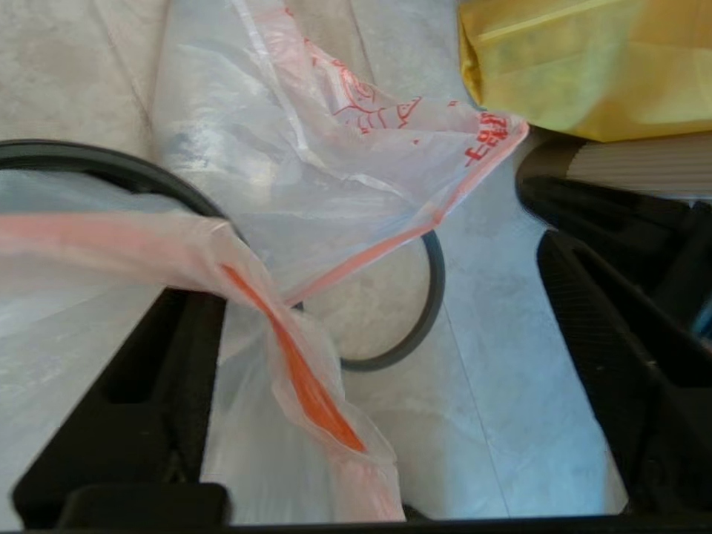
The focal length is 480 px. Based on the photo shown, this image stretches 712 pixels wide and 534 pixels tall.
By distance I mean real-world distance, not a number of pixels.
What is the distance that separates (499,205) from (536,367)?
0.319 metres

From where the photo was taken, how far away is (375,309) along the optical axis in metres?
0.747

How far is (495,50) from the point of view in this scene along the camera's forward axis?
2.251 ft

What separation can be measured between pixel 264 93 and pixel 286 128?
4.3 centimetres

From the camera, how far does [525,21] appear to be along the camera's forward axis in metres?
0.640

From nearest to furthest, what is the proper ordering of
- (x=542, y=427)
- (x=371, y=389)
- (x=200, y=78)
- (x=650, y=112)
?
(x=200, y=78), (x=650, y=112), (x=371, y=389), (x=542, y=427)

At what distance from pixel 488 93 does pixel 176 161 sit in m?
0.473

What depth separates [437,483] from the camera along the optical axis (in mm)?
822

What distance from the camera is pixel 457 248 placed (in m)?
0.817

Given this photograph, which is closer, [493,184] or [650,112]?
[650,112]

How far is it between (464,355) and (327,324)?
0.281 m

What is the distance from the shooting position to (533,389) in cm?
92.0

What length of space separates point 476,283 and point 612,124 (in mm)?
316

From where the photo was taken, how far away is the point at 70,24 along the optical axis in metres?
0.492

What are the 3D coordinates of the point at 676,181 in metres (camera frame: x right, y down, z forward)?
(0.400, -0.107, 0.612)

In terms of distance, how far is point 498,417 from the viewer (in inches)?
34.61

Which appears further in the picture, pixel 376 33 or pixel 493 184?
pixel 493 184

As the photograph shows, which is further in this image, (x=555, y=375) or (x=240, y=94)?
(x=555, y=375)

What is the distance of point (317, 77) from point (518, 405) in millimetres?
689

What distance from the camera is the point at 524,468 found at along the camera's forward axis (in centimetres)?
91.7

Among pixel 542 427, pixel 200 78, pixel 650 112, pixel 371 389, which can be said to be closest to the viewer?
pixel 200 78

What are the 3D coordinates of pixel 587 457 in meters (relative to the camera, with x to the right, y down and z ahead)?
(0.483, 0.398, 1.010)

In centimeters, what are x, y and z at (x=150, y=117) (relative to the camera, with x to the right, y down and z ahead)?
(-22.3, -16.2, 52.3)
